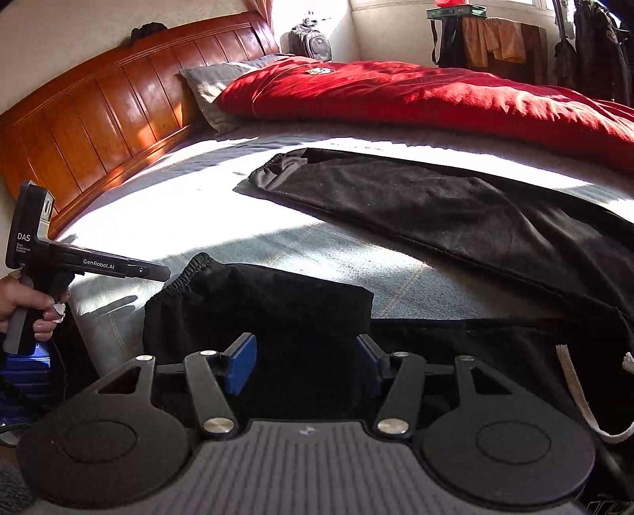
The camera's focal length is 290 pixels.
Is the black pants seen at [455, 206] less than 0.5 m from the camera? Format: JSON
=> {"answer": true}
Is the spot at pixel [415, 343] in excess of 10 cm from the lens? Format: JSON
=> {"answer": true}
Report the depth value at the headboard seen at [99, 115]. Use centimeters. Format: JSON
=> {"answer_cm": 80.1}
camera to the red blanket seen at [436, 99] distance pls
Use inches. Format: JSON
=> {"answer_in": 21.6}
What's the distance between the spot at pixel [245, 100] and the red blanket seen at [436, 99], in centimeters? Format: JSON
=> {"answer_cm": 70.8}
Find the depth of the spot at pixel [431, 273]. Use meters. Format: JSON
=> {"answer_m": 0.290}
